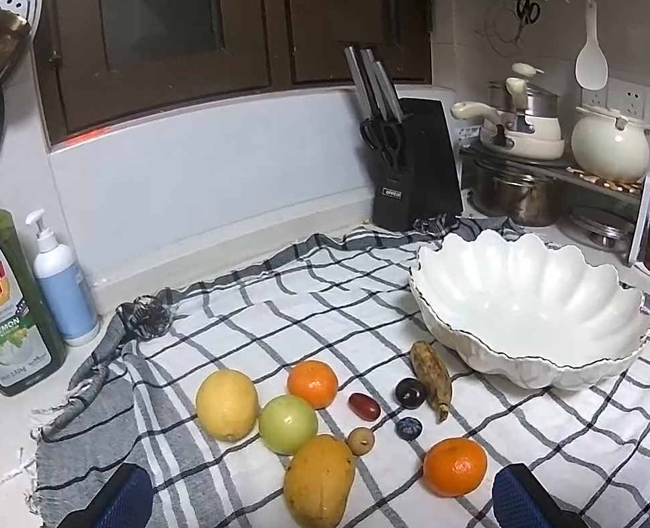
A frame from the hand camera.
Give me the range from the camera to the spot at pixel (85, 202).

49.4 cm

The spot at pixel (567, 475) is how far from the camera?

26.1 cm

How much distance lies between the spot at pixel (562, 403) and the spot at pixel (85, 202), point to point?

61.6 cm

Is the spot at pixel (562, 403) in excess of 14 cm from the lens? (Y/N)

Y

